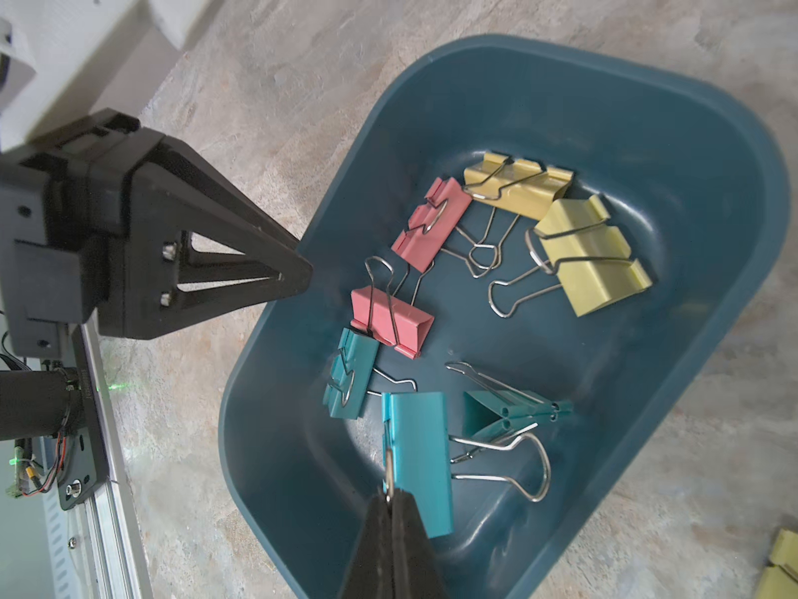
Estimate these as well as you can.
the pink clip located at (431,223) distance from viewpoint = 7.7in
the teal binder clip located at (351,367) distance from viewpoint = 8.1in
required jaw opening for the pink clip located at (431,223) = 1.1in
